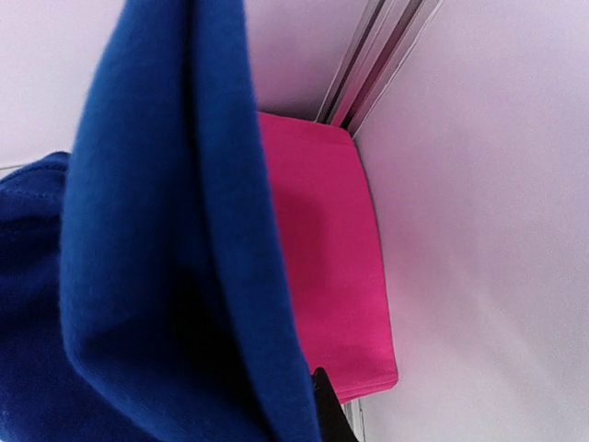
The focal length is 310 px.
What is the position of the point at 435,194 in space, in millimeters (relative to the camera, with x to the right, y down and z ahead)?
(90, -16, 190)

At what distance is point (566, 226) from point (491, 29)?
0.339 ft

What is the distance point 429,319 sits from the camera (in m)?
0.201

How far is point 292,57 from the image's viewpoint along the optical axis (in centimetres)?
22.6

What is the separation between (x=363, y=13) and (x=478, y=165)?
5.23 inches

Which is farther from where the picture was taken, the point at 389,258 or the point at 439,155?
the point at 389,258

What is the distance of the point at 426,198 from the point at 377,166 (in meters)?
0.076

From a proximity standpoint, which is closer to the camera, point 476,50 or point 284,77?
point 476,50

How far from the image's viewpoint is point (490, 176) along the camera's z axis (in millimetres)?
141

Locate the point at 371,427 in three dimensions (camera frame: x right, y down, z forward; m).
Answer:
(0.081, 0.226, 0.283)

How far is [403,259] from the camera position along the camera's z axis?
0.770ft

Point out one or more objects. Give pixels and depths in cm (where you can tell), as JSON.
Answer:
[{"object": "red-pink garment", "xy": [327, 259], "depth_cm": 25.4}, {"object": "blue shirt", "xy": [167, 259]}]

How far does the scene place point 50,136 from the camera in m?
0.241

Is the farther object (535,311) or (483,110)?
(483,110)

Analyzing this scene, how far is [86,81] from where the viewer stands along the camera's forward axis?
195 mm

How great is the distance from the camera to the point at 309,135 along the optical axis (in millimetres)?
280

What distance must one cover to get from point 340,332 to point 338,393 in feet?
0.166

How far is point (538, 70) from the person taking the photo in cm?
9.9
